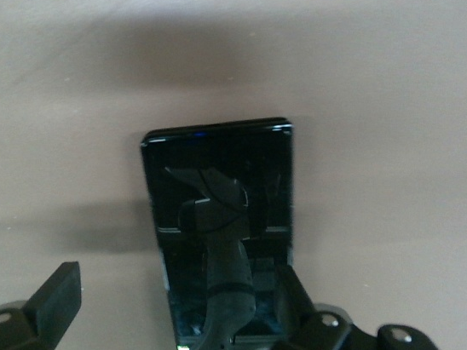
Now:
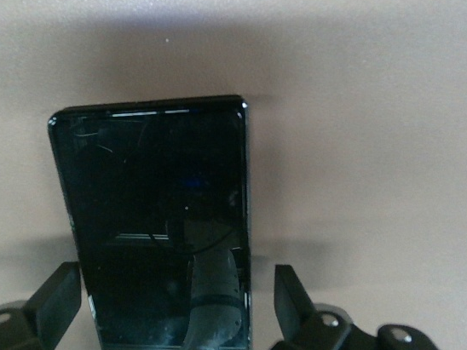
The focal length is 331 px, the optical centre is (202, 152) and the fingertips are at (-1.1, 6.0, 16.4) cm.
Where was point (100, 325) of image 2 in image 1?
[172, 300]
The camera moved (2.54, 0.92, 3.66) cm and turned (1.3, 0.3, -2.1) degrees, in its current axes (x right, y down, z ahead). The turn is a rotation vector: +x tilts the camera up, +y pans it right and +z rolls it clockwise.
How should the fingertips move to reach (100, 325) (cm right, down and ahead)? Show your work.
Same point in image 1: (172, 300)
Lens distortion: small
With the camera's turn undone = (172, 300) rotated by (-1.3, -0.3, 2.1) degrees = (164, 308)
Parallax in x = 164 - 100 = 64 px
Pixels from centre = 164 - 202 = -38 px
Depth = (focal length * move right - pixels from centre * move ahead) / parallax = (331 * 2.54 - (-38) * 3.66) / 64 = (840.74 - (-139.08)) / 64 = 979.82 / 64 = 15.3 cm
Right of the camera = (x - centre x) * depth / focal length = (100 - 202) * 15.3 / 331 = -4.7 cm
Down from the camera = (y - centre y) * depth / focal length = (325 - 152) * 15.3 / 331 = 8.0 cm
From the fingertips = (right, down, depth) - fingertips = (-4.7, 8.0, 15.3) - (-1.1, 6.0, 16.4) = (-3.6, 2.0, -1.1) cm
Between the fingers? no
